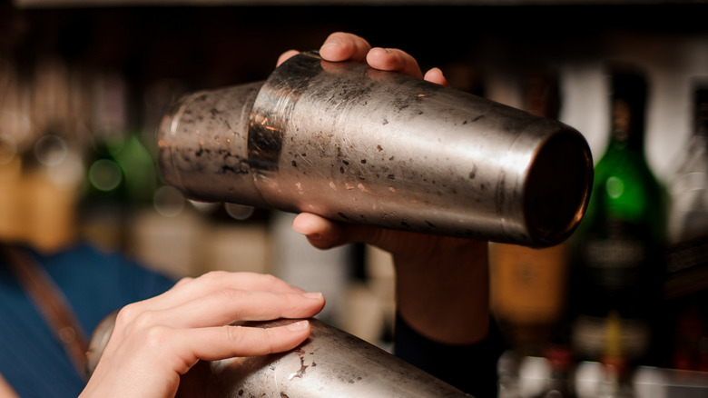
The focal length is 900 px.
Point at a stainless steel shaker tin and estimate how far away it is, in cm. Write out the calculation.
Position in the image: (380, 154)
Opposite edges: (162, 124), (591, 183)
Apparent size = √((591 − 162)² + (183 − 124)²) = 433 px
True size ≈ 23.4 cm
Depth = focal length × true size ÷ apparent size = 900 × 23.4 ÷ 433 = 48.6 cm
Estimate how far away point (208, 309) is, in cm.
52.7
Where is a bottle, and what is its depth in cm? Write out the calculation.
Position in the image: (620, 234)
Opposite edges: (598, 360), (634, 68)
Apparent size = √((634 − 598)² + (360 − 68)²) = 294 px
True size ≈ 32.2 cm
Depth = focal length × true size ÷ apparent size = 900 × 32.2 ÷ 294 = 98.6 cm
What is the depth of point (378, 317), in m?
1.12
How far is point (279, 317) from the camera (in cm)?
54.4
